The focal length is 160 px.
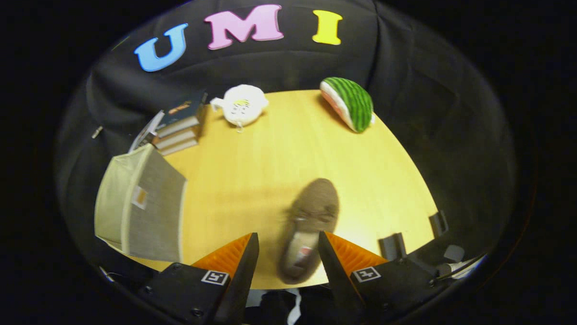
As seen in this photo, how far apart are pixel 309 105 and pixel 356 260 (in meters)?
0.611

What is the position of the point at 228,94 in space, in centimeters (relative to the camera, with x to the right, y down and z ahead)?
(-21.2, -28.5, 49.1)

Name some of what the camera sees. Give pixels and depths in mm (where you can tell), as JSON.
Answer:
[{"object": "storage box", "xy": [142, 204]}, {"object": "watermelon-slice plush", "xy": [350, 103], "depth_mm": 415}, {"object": "brown shoe", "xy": [307, 231], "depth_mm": 218}, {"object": "white round plush toy", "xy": [240, 104], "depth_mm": 468}]

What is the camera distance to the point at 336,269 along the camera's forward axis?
7.6 cm

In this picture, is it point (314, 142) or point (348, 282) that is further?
point (314, 142)

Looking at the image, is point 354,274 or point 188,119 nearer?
point 354,274

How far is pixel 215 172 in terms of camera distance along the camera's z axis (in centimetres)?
39.7

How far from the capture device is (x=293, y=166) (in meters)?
0.391

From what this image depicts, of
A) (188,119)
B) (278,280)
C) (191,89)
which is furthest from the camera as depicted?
(191,89)

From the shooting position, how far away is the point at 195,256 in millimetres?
245

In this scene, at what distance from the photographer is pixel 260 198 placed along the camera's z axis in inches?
13.31

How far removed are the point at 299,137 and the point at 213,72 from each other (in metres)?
0.602

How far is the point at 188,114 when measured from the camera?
16.14 inches

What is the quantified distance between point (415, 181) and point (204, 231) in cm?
55.4

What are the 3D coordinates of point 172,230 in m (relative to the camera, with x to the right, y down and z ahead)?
(-0.270, 0.174, 0.259)

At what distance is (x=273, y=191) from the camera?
348 mm

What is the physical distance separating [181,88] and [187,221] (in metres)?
0.754

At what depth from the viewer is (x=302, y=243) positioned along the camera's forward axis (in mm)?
206
